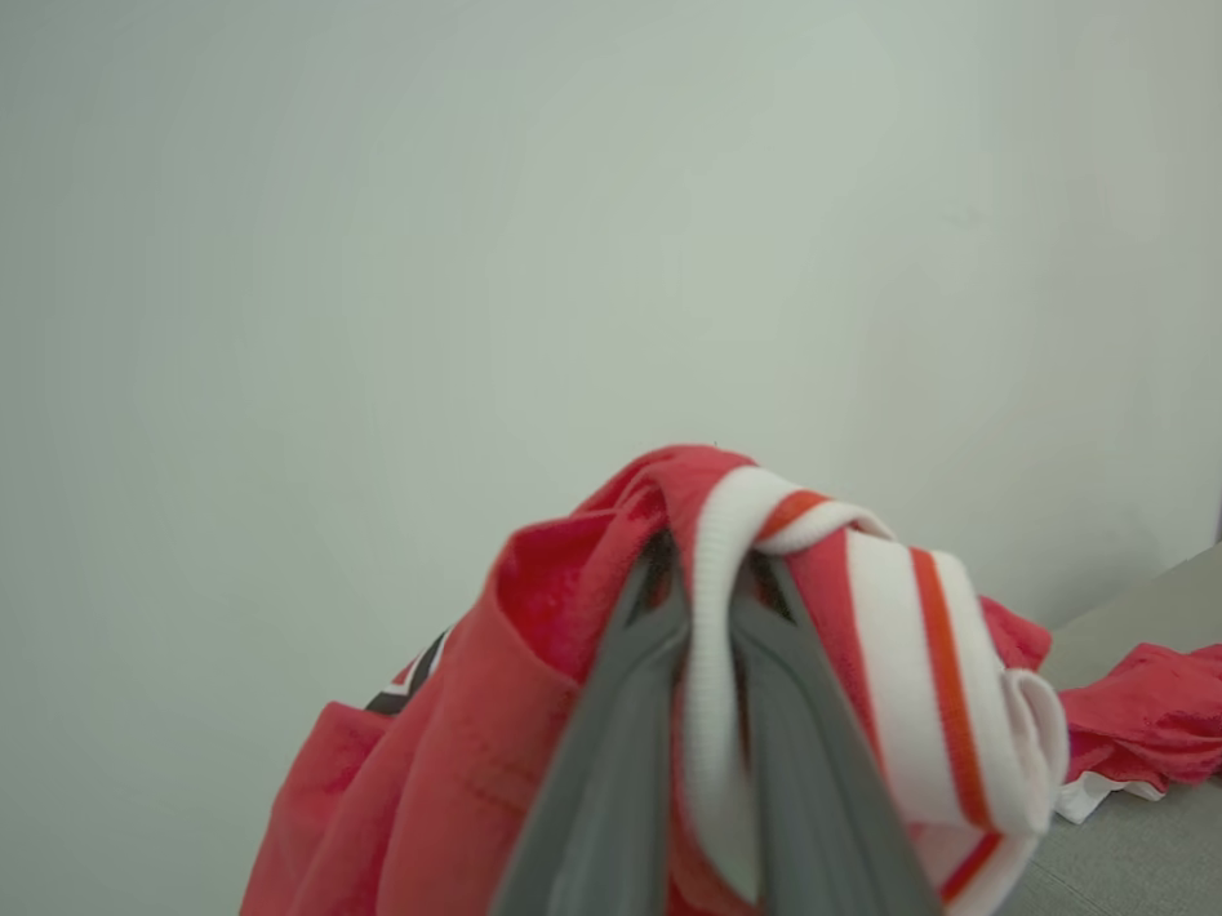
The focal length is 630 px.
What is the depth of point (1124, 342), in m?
1.083
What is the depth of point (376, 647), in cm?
56.3
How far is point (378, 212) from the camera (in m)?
0.499
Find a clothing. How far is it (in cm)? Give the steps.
Location: (1187, 717)
Edge pixels: (1173, 651), (1195, 782)
Apparent size = sqrt((1195 - 1173)^2 + (782 - 651)^2) = 133 px
Real size: about 9.8 cm
Depth = focal length * real size / apparent size = 630 * 9.8 / 133 = 46.4 cm
